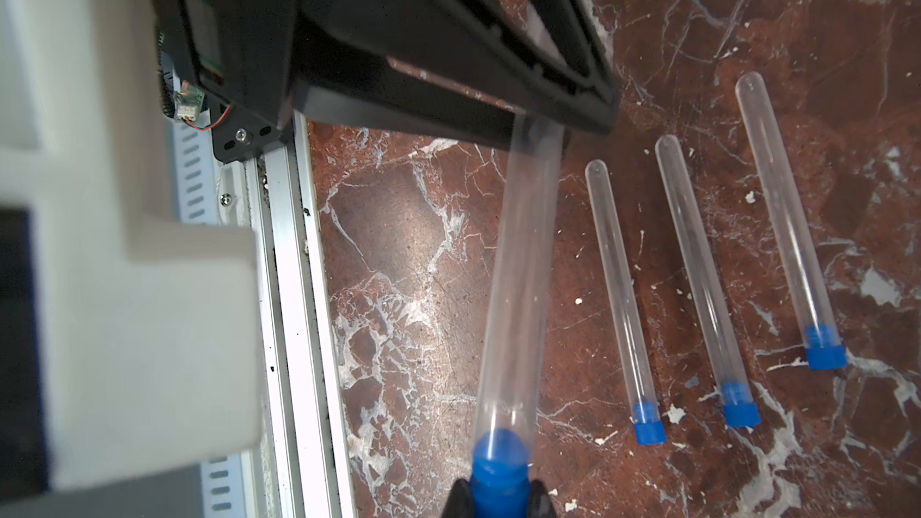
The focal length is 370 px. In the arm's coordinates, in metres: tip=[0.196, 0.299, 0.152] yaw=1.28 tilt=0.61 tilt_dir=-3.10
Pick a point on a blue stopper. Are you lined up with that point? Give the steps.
Blue stopper: pixel (498, 465)
Where the gripper would land if it went straight down: (497, 495)
Gap right in the picture ≈ 0.002 m
Gap up in the picture ≈ 0.010 m
Picture right, in the arm's axes = (cos(yaw), sin(yaw)) = (cos(1.28), sin(1.28)) = (0.287, 0.958)
Picture up, in the arm's axes = (-sin(yaw), cos(yaw)) = (-0.958, 0.287)
Move = gap right × picture right + gap up × picture up = 0.002 × (0.287, 0.958) + 0.010 × (-0.958, 0.287) = (-0.009, 0.005) m
New position = tip + move = (0.196, 0.299) + (-0.009, 0.005) = (0.187, 0.304) m
Distance to move = √((-0.009)² + 0.005²) = 0.010 m
Lined up (within 0.02 m)? 0.010 < 0.02, so yes
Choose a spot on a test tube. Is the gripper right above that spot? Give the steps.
Test tube: pixel (824, 349)
Where the gripper would land if it went straight down: (497, 495)
Gap right in the picture ≈ 0.144 m
Gap up in the picture ≈ 0.031 m
Picture right, in the arm's axes = (cos(yaw), sin(yaw)) = (cos(1.28), sin(1.28)) = (0.287, 0.958)
Picture up, in the arm's axes = (-sin(yaw), cos(yaw)) = (-0.958, 0.287)
Move = gap right × picture right + gap up × picture up = 0.144 × (0.287, 0.958) + 0.031 × (-0.958, 0.287) = (0.012, 0.147) m
New position = tip + move = (0.196, 0.299) + (0.012, 0.147) = (0.208, 0.446) m
Distance to move = √(0.012² + 0.147²) = 0.147 m
Lined up (within 0.02 m)? 0.147 ≥ 0.02, so no
